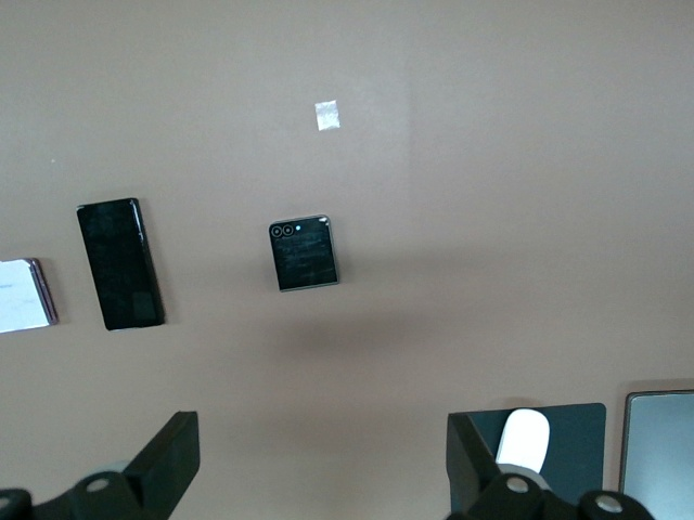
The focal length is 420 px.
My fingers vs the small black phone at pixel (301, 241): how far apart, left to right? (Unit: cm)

My estimate is 4.8 cm to the left.

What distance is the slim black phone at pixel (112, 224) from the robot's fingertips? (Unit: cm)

The fingertips are 44.5 cm from the slim black phone at pixel (112, 224).

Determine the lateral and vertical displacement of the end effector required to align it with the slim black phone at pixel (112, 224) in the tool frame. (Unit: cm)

In the end effector's frame, pointing the fingers straight at the slim black phone at pixel (112, 224) calls for a shift of 27.4 cm to the left and 8.0 cm up.

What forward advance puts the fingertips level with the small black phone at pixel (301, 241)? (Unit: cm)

34.4 cm.

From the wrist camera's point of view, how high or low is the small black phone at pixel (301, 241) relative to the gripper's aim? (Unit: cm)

6.1 cm up.

